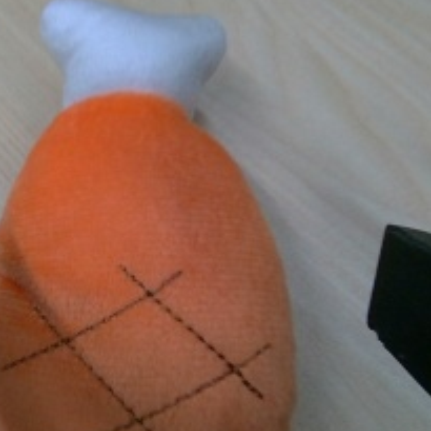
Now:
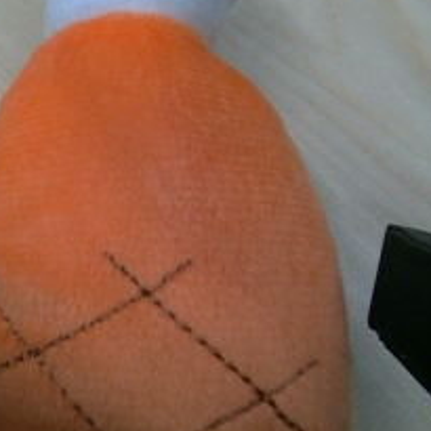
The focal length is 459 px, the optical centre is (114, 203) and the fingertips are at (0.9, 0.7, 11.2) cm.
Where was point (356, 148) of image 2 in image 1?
[303, 186]
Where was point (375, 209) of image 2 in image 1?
[320, 234]
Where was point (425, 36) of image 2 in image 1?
[356, 95]
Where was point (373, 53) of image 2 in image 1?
[315, 109]
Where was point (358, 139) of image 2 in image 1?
[305, 179]
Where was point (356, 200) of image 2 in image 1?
[304, 228]
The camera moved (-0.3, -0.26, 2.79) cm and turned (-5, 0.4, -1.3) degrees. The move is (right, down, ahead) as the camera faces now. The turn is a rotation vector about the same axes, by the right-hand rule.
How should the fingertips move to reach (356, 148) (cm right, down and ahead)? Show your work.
Match in image 1: (303, 186)
Lens distortion: small
With the camera's turn undone = (303, 186) rotated by (5, -0.4, 1.3) degrees = (301, 150)
Disparity in x = 301 − 356 = -55 px
Pixels from centre = 301 − 114 = 187 px
Depth = (focal length × move right − pixels from centre × move ahead) ÷ disparity = (459 × (-0.3) − 187 × 2.79) ÷ (-55) = (-137.7 − 521.73) ÷ (-55) = -659.43 ÷ (-55) = 12.0 cm
Right of the camera = (x − centre x) × depth ÷ focal length = (356 − 114) × 12.0 ÷ 459 = 6.3 cm
Down from the camera = (y − centre y) × depth ÷ focal length = (148 − 203) × 12.0 ÷ 459 = -1.4 cm
From the fingertips = (right, down, depth) − fingertips = (6.3, -1.4, 12.0) − (0.9, 0.7, 11.2) = (5.4, -2.1, 0.8) cm
Would the fingertips close on that exact spot? no
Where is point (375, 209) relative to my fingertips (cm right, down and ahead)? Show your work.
Match in image 1: (320, 234)
Lens distortion: small
With the camera's turn undone = (320, 234) rotated by (5, -0.4, 1.3) degrees = (315, 198)
Disparity in x = 315 − 375 = -60 px
Pixels from centre = 315 − 114 = 201 px
Depth = (focal length × move right − pixels from centre × move ahead) ÷ disparity = (459 × (-0.3) − 201 × 2.79) ÷ (-60) = (-137.7 − 560.79) ÷ (-60) = -698.49 ÷ (-60) = 11.6 cm
Right of the camera = (x − centre x) × depth ÷ focal length = (375 − 114) × 11.6 ÷ 459 = 6.6 cm
Down from the camera = (y − centre y) × depth ÷ focal length = (209 − 203) × 11.6 ÷ 459 = 0.2 cm
From the fingertips = (right, down, depth) − fingertips = (6.6, 0.2, 11.6) − (0.9, 0.7, 11.2) = (5.7, -0.5, 0.4) cm
Would the fingertips close on that exact spot? no
